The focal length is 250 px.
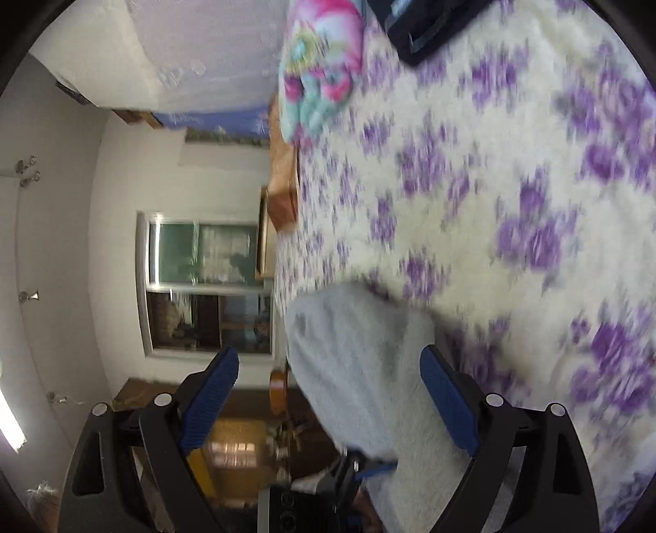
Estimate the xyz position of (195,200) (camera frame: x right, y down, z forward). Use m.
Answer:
(-0.980, -0.582, 1.599)

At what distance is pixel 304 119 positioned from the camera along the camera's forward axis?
45.9 cm

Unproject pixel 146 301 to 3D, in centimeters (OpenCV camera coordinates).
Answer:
(-148.8, 17.4, 166.5)

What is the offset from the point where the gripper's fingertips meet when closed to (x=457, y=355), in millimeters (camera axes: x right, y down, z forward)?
(82, 12, 15)

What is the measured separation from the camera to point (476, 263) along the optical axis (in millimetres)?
135

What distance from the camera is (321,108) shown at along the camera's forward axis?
37.8 centimetres

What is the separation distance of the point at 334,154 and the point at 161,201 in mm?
1722

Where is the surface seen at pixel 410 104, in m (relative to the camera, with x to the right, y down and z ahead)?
(0.076, -0.165, 0.188)

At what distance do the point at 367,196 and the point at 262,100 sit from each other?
103.0cm

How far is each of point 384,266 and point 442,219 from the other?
8.8 cm

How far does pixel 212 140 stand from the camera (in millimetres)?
1486

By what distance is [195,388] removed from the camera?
0.077 m

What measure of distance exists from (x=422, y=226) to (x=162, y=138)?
2043 mm

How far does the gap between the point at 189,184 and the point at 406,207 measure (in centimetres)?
184.3

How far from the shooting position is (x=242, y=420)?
4.776 feet

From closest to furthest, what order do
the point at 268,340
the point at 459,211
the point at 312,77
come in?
the point at 459,211, the point at 312,77, the point at 268,340

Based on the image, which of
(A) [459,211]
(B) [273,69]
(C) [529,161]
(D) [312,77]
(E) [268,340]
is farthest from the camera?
(E) [268,340]

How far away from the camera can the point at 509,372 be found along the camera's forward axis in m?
0.103

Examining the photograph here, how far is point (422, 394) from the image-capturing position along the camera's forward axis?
142 mm

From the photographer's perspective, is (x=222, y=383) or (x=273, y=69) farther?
(x=273, y=69)

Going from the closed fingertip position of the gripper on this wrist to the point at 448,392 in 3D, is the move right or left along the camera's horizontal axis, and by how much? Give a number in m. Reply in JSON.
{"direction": "right", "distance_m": 0.044}

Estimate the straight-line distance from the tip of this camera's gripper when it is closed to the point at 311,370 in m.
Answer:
0.183

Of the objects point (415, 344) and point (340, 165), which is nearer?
point (415, 344)

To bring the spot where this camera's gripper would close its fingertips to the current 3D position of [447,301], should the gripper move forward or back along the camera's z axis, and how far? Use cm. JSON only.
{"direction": "forward", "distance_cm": 3.0}

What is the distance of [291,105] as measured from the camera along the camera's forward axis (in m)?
0.401

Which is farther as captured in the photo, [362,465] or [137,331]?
[137,331]

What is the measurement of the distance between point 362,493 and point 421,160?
0.344 meters
